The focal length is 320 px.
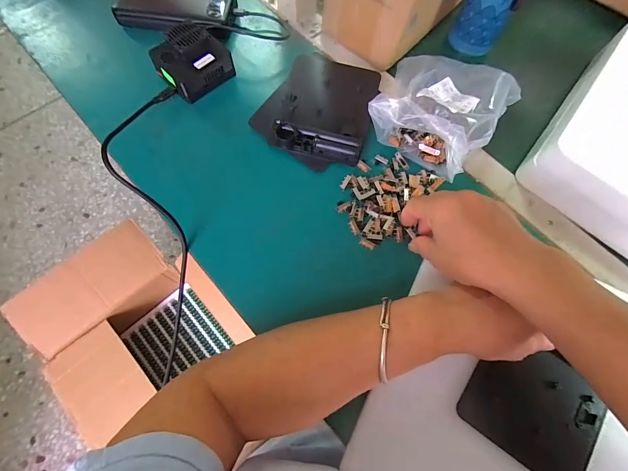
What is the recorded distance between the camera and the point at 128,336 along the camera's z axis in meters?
0.831

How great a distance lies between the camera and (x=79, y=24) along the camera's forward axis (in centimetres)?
45.3

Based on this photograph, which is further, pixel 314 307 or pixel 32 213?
pixel 32 213

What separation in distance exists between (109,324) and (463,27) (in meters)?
0.874

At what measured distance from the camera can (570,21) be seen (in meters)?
0.488

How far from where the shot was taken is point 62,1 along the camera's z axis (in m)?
0.470

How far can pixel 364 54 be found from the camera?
1.368 feet

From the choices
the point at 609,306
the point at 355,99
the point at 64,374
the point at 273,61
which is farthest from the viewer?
the point at 64,374

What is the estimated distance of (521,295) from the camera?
0.741 feet

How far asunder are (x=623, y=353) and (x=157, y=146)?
0.441m

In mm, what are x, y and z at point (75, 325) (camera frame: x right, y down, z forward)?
(-518, 196, 691)

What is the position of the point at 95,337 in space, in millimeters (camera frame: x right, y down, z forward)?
(-476, 220, 691)

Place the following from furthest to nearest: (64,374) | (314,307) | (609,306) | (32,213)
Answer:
1. (32,213)
2. (64,374)
3. (314,307)
4. (609,306)

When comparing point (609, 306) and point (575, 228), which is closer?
point (609, 306)

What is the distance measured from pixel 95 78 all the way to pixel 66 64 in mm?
43

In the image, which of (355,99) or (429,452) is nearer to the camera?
(429,452)

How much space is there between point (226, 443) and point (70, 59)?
50.3 cm

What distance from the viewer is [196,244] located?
1.097ft

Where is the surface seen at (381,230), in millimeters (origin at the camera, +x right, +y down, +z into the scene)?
(73, -5, 345)

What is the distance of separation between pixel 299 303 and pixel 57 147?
1.424 m

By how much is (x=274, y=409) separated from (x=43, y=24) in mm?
590

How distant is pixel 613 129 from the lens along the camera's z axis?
36.8 centimetres

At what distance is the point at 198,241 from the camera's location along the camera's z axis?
33.5 cm
